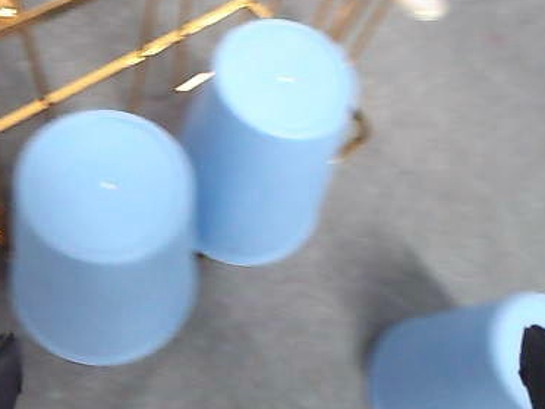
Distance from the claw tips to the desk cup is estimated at 19.7 cm.
